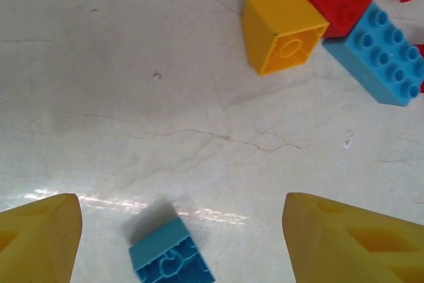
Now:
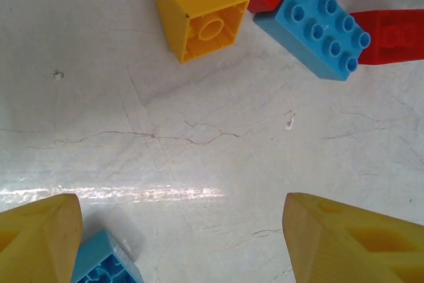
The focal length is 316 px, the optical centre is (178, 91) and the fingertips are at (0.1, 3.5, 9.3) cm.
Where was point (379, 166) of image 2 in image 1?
out of view
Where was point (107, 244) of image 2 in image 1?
[184, 228]
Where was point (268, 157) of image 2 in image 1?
[326, 172]
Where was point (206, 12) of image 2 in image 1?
[291, 32]
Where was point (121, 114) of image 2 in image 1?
[203, 115]
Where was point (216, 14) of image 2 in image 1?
[297, 35]
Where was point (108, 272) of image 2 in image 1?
[180, 254]
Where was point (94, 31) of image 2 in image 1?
[189, 42]
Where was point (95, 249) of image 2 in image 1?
[174, 231]
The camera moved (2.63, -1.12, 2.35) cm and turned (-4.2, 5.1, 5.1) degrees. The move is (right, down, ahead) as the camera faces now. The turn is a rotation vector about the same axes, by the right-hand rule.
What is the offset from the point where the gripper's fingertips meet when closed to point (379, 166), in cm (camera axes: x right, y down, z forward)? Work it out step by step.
In image 1: out of view, so can't triangulate
Depth ≈ 23.4 cm
Right of the camera ≈ 15.1 cm
Down from the camera ≈ 5.6 cm
From the fingertips = (right, down, depth) − fingertips = (15.1, 5.6, 23.4) − (0.1, 3.5, 9.3) = (15.0, 2.1, 14.1) cm
Between the fingers? no
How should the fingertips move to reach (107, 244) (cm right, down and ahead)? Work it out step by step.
In image 1: (184, 228)
Lens distortion: small
Corrected for the turn = (184, 228) rotated by (4.2, -5.1, -5.1) degrees = (167, 202)
Parallax in x = 167 − 107 = 60 px
Pixels from centre = 167 − 178 = -11 px
Depth = (focal length × move right − pixels from centre × move ahead) / parallax = (316 × 2.63 − (-11) × 2.35) / 60 = (831.08 − (-25.85)) / 60 = 856.93 / 60 = 14.3 cm
Right of the camera = (x − centre x) × depth / focal length = (107 − 178) × 14.3 / 316 = -3.2 cm
Down from the camera = (y − centre y) × depth / focal length = (244 − 91) × 14.3 / 316 = 6.9 cm
From the fingertips = (right, down, depth) − fingertips = (-3.2, 6.9, 14.3) − (0.1, 3.5, 9.3) = (-3.3, 3.4, 5.0) cm
Between the fingers? no
